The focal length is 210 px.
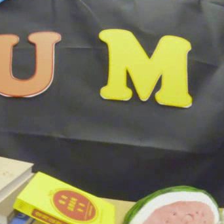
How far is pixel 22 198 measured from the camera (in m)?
0.401

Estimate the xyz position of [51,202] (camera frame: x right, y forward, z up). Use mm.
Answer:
(-130, 440, -242)

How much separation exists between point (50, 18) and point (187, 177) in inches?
35.73

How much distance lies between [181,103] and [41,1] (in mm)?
732

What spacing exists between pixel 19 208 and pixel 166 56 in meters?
0.774

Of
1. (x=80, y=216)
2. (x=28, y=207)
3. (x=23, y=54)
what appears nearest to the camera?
(x=28, y=207)

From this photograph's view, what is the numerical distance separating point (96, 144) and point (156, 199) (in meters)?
0.353

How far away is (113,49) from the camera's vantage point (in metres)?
0.789

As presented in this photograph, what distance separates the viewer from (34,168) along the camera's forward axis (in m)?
0.778

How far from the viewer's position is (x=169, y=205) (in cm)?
50.2

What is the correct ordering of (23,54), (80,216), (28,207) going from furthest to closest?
(23,54) → (80,216) → (28,207)

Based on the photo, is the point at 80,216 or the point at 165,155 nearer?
the point at 80,216

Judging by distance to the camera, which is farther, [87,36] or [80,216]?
[87,36]

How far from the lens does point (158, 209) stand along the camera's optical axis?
0.499 meters

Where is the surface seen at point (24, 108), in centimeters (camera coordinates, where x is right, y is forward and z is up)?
(-34.0, 77.8, 1.7)

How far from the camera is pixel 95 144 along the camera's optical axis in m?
0.789

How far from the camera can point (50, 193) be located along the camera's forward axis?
47.4cm

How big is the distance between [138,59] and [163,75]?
0.372 ft

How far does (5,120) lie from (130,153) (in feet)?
1.709

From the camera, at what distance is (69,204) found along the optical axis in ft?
1.536

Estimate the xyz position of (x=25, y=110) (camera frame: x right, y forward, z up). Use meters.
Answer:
(-0.334, 0.778, 0.011)

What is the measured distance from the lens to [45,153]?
0.781 m

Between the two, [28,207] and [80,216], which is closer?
[28,207]
